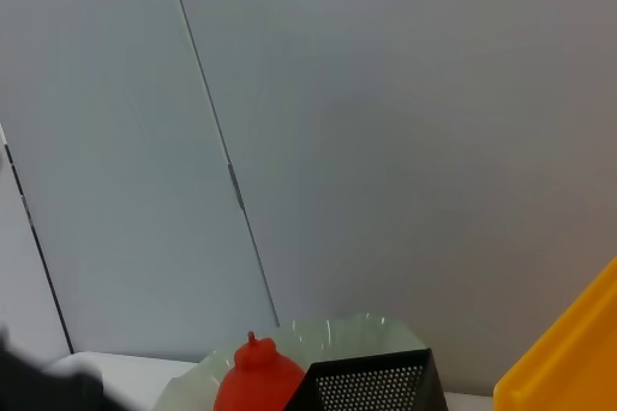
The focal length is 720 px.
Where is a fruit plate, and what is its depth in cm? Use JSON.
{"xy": [359, 332], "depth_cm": 63.2}
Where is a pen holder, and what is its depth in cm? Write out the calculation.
Position in the image: (371, 392)
Endpoints: (298, 388), (441, 388)
Apparent span = 441 - 298 = 143 px
Real span ≈ 7.6 cm
Distance = focal length · real span / apparent span = 720 · 7.6 / 143 = 38.3 cm
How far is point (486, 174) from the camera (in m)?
0.534
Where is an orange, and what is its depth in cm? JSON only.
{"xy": [257, 388], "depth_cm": 55.6}
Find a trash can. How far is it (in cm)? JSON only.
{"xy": [569, 368], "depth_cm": 34.1}
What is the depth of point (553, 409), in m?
0.326
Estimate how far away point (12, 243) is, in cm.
98.5
